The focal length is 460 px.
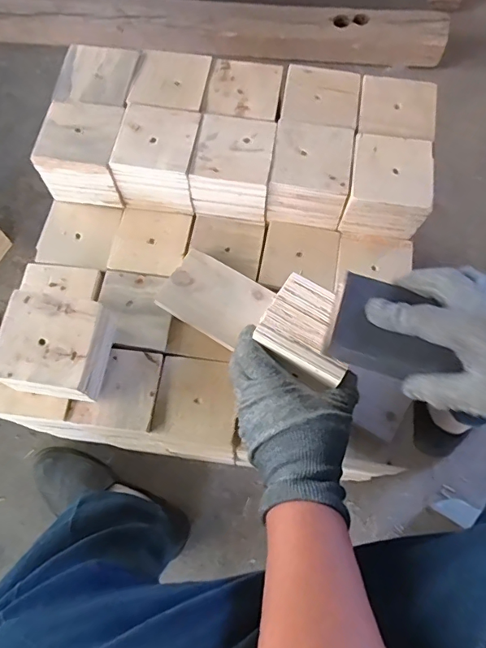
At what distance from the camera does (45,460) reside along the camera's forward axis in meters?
0.758

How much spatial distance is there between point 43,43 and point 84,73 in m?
0.670

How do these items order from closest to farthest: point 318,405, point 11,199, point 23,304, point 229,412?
1. point 318,405
2. point 23,304
3. point 229,412
4. point 11,199

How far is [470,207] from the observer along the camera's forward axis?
96.0cm

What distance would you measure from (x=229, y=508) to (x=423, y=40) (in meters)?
1.054

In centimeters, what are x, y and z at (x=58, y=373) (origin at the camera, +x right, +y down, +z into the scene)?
(-17.9, 4.9, 45.2)

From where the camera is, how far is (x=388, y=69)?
1.070 metres

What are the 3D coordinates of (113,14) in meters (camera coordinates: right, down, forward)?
(-0.290, -0.694, 1.037)

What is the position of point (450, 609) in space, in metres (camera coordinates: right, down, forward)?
(0.145, 0.200, 0.324)

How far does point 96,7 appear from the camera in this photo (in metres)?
1.036

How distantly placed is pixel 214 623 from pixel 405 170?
1.593 ft

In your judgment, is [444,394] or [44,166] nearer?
[444,394]

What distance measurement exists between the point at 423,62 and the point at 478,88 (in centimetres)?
13.9

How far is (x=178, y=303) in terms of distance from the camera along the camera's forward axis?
543 millimetres

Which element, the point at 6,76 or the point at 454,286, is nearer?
the point at 454,286

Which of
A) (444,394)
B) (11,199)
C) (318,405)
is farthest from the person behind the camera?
(11,199)

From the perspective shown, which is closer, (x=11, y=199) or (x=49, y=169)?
(x=49, y=169)

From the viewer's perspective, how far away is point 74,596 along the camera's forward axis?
1.105 feet

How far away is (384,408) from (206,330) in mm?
214

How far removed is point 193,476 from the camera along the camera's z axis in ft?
2.542

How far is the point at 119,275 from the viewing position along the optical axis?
573 millimetres

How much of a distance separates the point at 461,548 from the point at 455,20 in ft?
4.033

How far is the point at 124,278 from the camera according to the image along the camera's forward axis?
57.0 centimetres
